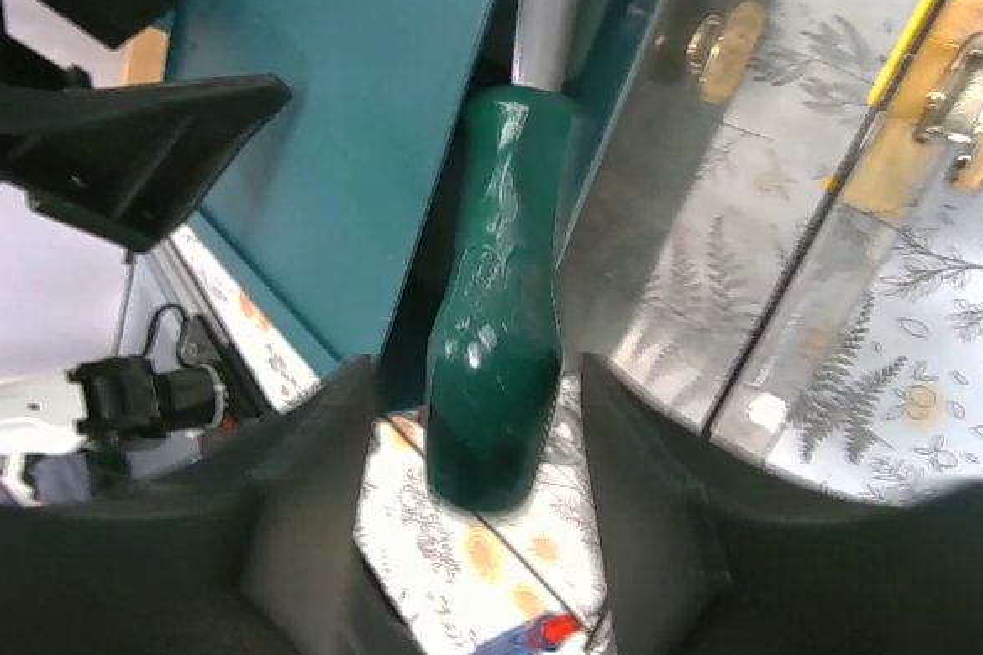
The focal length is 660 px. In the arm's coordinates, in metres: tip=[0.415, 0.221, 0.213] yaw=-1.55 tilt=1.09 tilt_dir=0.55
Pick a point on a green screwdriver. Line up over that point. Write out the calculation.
Green screwdriver: pixel (494, 338)
Where the gripper would land: (476, 367)
Gap right in the picture ≈ 0.013 m
Gap up in the picture ≈ 0.008 m
Picture right, in the arm's axes = (cos(yaw), sin(yaw)) = (cos(-1.55), sin(-1.55)) = (0.021, -1.000)
Picture up, in the arm's axes = (-sin(yaw), cos(yaw)) = (1.000, 0.021)
Move = gap right * picture right + gap up * picture up = 0.013 * (0.021, -1.000) + 0.008 * (1.000, 0.021) = (0.008, -0.013) m
New position = tip + move = (0.415, 0.221) + (0.008, -0.013) = (0.423, 0.208) m
Length of the move = sqrt(0.008^2 + (-0.013)^2) = 0.015 m
Lined up already (within 0.02 m)? 0.015 < 0.02, so yes
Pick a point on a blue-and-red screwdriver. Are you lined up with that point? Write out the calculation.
Blue-and-red screwdriver: pixel (543, 635)
Where the gripper would land: (476, 367)
Gap right in the picture ≈ -0.133 m (measured parallel to the ground, though from here the point appears right of the landing spot)
Gap up in the picture ≈ -0.183 m
Picture right, in the arm's axes = (cos(yaw), sin(yaw)) = (cos(-1.55), sin(-1.55)) = (0.021, -1.000)
Picture up, in the arm's axes = (-sin(yaw), cos(yaw)) = (1.000, 0.021)
Move = gap right * picture right + gap up * picture up = -0.133 * (0.021, -1.000) + (-0.183) * (1.000, 0.021) = (-0.186, 0.129) m
New position = tip + move = (0.415, 0.221) + (-0.186, 0.129) = (0.229, 0.350) m
Length of the move = sqrt((-0.186)^2 + 0.129^2) = 0.226 m
Lined up (within 0.02 m)? 0.226 >= 0.02, so no
